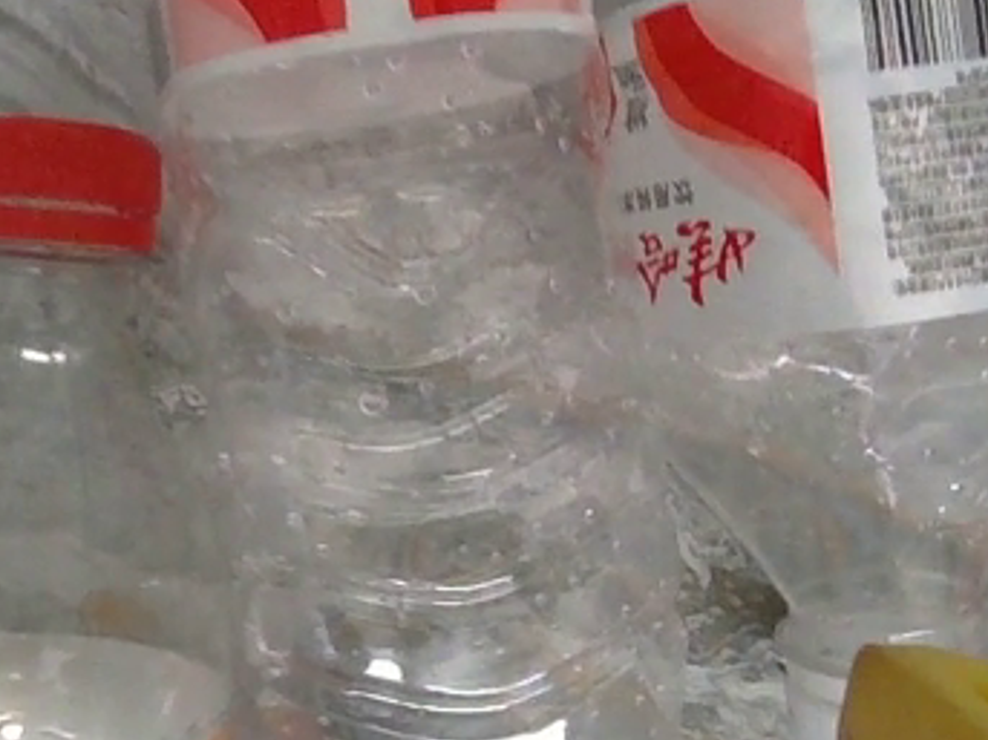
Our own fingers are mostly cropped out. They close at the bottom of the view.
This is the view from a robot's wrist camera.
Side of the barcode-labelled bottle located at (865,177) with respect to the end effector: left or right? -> right
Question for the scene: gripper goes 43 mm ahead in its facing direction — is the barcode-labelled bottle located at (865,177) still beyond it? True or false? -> true
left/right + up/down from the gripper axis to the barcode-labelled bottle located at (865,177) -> right by 62 mm, up by 24 mm
